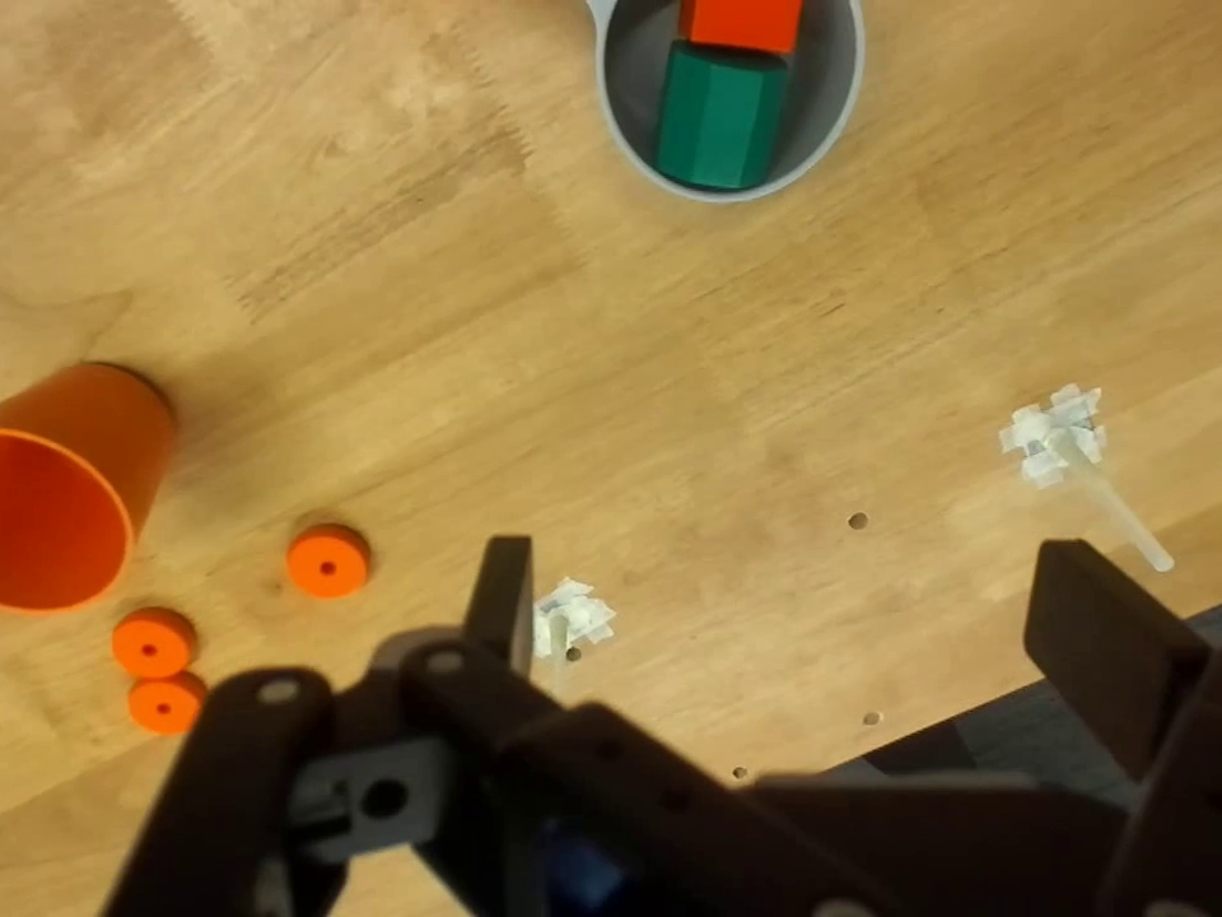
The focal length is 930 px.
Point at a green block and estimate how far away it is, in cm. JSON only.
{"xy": [723, 84], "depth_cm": 29.3}
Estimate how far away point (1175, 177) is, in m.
0.384
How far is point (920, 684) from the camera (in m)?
0.510
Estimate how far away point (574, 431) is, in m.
0.421
